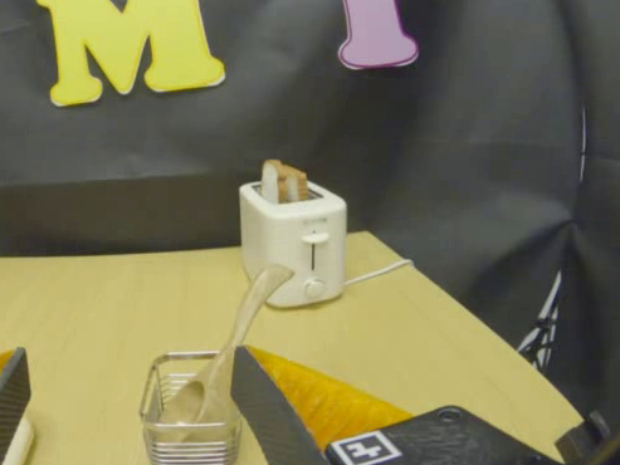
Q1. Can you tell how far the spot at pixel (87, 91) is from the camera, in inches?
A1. 25.9 inches

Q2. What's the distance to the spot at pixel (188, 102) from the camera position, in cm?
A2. 69.1 centimeters

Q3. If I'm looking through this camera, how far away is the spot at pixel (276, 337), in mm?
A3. 518 millimeters

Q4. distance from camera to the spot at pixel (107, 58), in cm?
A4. 64.2 centimeters

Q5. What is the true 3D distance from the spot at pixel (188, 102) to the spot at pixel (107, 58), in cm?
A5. 19.2 centimeters

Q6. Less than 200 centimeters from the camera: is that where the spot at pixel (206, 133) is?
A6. yes

